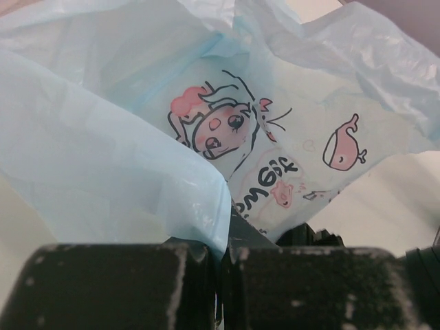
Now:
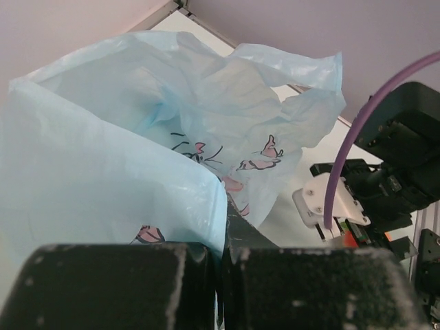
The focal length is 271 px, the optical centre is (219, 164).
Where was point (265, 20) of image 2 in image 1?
out of view
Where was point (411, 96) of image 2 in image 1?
moved
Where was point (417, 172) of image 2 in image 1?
out of view
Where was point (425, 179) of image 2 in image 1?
out of view
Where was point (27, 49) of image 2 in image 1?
out of view
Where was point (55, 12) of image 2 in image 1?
out of view
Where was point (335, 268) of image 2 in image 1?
on the gripper
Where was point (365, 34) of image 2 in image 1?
out of view
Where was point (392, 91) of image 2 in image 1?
out of view
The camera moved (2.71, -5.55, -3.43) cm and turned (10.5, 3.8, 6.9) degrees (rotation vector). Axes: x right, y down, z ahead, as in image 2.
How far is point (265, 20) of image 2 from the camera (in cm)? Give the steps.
Match in image 1: out of view, so can't triangulate
Depth: about 59.6 cm
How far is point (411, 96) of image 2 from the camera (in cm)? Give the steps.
Match in image 1: it moved, so can't triangulate
Depth: about 21.5 cm
